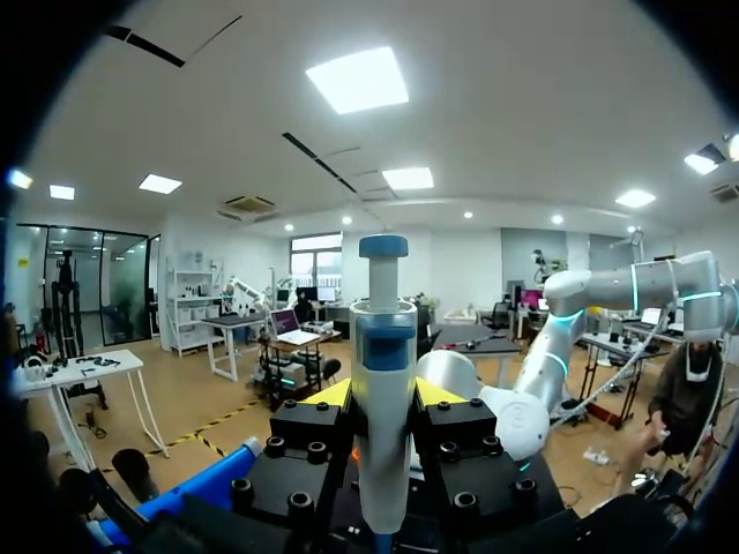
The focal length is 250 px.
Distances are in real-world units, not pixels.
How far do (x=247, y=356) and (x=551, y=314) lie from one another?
13.789 ft

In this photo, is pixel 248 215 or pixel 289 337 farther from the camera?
pixel 248 215

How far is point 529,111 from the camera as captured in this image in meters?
1.324

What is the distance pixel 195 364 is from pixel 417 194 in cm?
435.8

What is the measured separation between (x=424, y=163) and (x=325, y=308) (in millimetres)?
3941

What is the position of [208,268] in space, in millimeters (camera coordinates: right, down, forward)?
(-3384, -401, 3910)

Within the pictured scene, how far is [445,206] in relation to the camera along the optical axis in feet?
12.563

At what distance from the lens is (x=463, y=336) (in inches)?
83.35

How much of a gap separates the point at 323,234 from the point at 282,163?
3.581m

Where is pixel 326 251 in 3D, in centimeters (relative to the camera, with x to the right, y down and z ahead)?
(-137.3, -93.5, 591.5)

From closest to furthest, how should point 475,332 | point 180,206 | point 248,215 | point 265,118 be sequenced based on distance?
1. point 265,118
2. point 475,332
3. point 180,206
4. point 248,215

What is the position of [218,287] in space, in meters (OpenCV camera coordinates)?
(-3.249, -0.017, 4.116)

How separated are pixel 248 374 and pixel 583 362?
510.4cm

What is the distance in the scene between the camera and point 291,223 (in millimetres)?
4761

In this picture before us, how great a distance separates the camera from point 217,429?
147.4 cm

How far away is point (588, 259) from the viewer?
4.301 metres

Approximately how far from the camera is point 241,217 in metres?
4.136

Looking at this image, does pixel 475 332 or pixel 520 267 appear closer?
pixel 475 332

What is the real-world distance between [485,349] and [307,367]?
1.938 meters

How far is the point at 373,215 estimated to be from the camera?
175.78 inches

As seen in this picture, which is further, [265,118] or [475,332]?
[475,332]

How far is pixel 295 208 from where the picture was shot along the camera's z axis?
4.057 metres

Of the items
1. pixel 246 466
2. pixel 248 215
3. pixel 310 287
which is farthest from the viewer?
pixel 310 287
